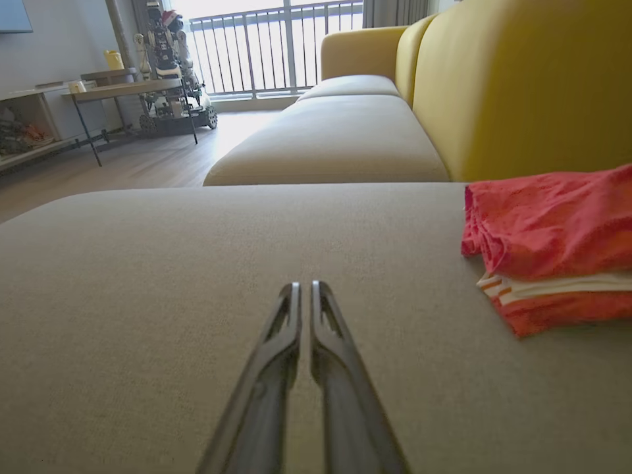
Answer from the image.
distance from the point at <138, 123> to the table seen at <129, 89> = 0.80 metres
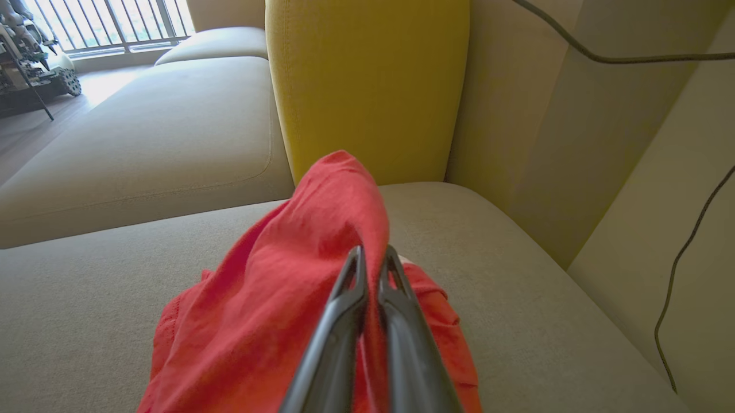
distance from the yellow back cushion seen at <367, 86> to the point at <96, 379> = 0.44 metres
